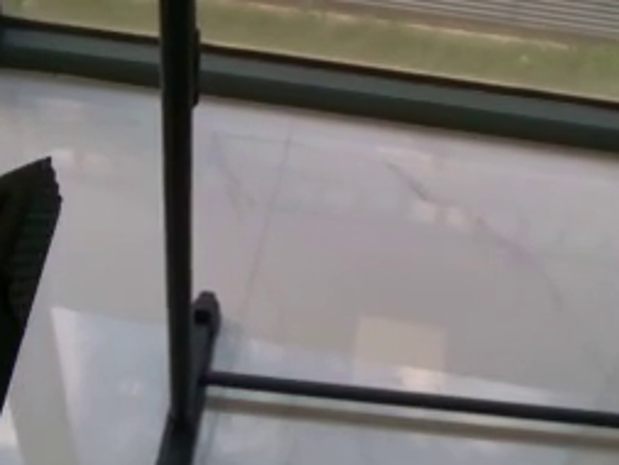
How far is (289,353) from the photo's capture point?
0.991 meters

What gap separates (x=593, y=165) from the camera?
52.56 inches

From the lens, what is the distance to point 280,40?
1.367 meters

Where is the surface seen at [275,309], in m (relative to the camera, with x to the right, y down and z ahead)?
(-0.045, 0.099, 1.036)

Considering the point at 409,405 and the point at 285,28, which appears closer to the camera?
the point at 409,405

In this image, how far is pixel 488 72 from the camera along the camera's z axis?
4.543ft

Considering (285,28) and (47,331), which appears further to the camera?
(285,28)

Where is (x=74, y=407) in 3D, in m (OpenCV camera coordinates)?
(-0.261, 0.194, 0.888)

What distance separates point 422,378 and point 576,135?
60.5 cm

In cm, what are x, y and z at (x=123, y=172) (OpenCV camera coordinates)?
(-28.0, -9.1, 119.1)

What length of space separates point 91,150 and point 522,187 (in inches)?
26.68

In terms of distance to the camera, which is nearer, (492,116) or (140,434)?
(140,434)

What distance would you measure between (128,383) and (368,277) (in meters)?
0.356

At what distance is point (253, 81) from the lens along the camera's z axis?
134.6 cm

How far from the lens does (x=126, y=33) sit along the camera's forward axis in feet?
4.493

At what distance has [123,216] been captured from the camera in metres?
1.123

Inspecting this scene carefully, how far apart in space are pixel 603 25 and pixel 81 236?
2.944 feet

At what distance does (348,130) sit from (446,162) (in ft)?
0.557

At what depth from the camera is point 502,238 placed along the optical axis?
1.183m

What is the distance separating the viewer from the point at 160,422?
0.895m

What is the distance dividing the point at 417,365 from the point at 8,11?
93.2 centimetres
